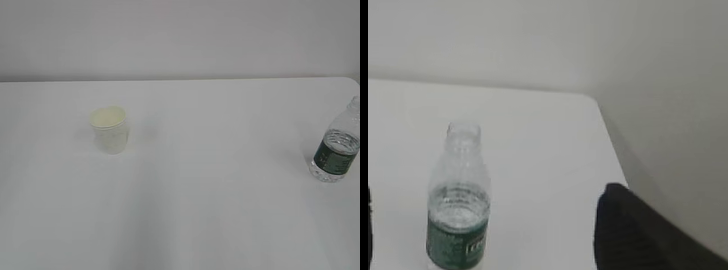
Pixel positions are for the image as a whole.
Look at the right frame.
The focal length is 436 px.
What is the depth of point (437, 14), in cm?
69.7
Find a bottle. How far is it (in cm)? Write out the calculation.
Position in the image: (459, 206)
Endpoints: (427, 200), (490, 202)
Size in the image = sqrt((490 - 427)^2 + (202 - 200)^2) = 63 px
Real size: about 5.9 cm
Depth = focal length * real size / size in the image = 436 * 5.9 / 63 = 40.8 cm
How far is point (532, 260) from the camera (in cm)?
48.0
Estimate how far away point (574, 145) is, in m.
0.652
